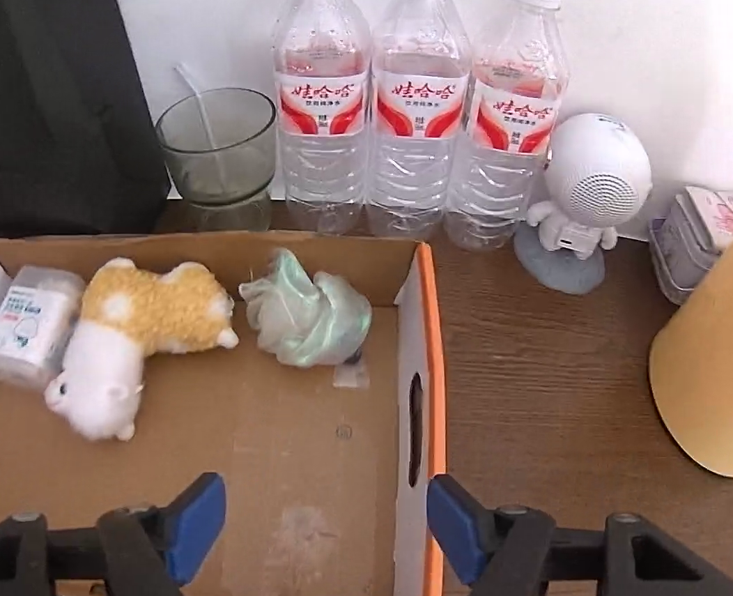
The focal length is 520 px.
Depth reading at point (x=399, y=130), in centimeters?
32.5

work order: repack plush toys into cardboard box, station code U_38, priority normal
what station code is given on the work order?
the station code is U_38.

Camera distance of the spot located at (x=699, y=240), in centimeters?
35.8

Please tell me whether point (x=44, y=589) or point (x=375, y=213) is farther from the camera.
point (x=375, y=213)

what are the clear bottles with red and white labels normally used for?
holding drinking water

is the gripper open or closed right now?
the gripper is open, with a wide gap between its blue-tipped fingers.

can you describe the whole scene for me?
an open cardboard box with an orange edge sits on a dark wooden surface, holding a yellow and white plush toy, a shiny pale green bundle and a clear container with a label. behind it are a glass with a straw, three clear plastic bottles and a small white figure with a round head. two blue-tipped gripper fingers reach in from the bottom of the view.

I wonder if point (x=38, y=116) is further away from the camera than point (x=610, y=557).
Yes.

